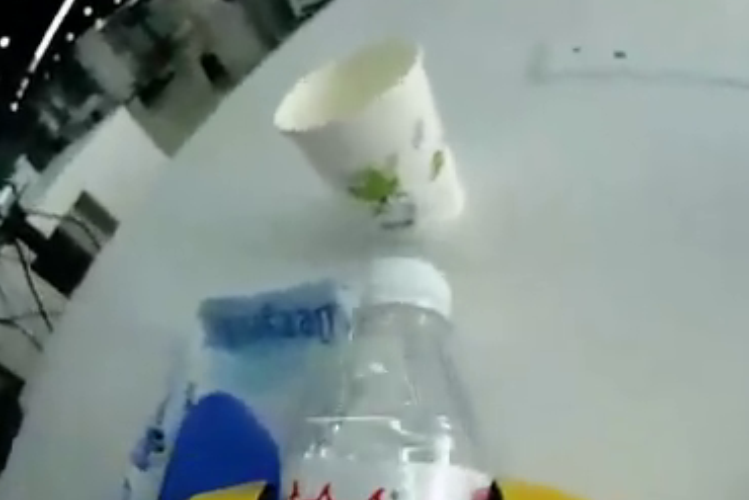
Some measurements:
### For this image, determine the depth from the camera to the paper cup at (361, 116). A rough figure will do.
14cm.

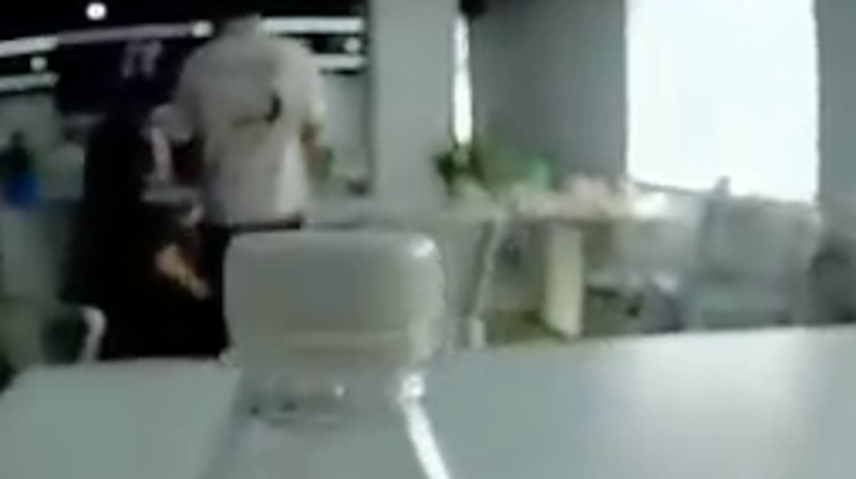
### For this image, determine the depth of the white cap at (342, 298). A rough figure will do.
9cm.

